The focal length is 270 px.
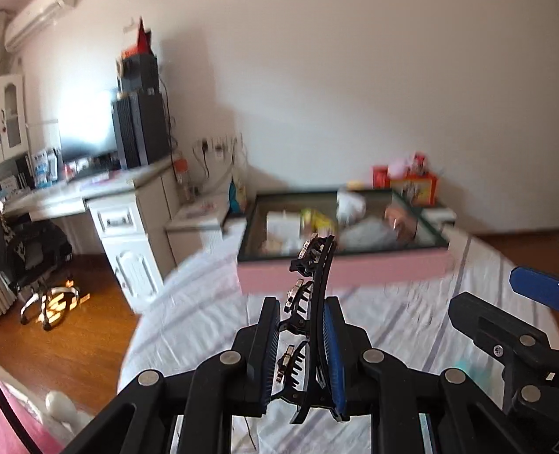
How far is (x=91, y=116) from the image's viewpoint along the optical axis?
47.52 inches

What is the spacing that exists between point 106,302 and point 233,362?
1743mm

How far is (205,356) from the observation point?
0.249 meters

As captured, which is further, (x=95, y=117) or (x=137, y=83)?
(x=95, y=117)

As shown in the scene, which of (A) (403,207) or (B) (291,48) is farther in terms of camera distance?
(B) (291,48)

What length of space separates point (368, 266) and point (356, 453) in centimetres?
22.2

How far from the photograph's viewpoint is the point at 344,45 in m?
1.194

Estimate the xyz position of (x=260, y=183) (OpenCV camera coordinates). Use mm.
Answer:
(-109, -250, 1533)

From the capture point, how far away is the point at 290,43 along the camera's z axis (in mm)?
1203

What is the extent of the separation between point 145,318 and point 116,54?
1.706m

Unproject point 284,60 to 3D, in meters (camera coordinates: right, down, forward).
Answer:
(0.011, -0.887, 1.245)

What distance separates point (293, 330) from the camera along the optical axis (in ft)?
0.362

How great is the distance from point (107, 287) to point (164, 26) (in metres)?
1.674

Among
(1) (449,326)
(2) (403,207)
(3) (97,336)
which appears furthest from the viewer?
(3) (97,336)

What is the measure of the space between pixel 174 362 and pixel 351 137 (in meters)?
1.421

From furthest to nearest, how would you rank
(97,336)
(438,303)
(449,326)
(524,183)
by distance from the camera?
(524,183) → (97,336) → (438,303) → (449,326)

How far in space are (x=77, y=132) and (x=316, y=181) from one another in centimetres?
152.0

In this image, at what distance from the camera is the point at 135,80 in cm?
103.5

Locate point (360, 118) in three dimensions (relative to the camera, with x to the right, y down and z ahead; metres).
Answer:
(0.439, -0.601, 1.361)

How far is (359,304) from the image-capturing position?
12.06 inches

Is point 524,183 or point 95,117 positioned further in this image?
point 524,183

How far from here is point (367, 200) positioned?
0.525m

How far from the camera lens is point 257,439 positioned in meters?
0.165
